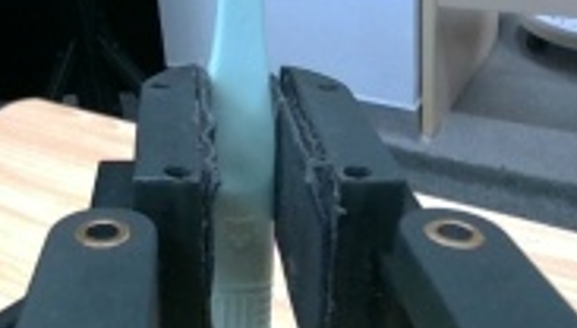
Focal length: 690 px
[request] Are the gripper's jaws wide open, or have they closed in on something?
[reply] Mostly closed, around an object
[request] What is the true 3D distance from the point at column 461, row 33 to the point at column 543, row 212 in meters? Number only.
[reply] 0.55
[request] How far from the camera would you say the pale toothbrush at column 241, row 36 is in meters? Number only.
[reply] 0.10
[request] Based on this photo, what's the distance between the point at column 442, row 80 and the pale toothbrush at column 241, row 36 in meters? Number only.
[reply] 1.69
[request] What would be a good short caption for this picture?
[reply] Black gripper around a pale blue-green object
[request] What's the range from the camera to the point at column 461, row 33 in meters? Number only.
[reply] 1.81
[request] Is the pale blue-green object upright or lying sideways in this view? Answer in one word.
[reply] Upright
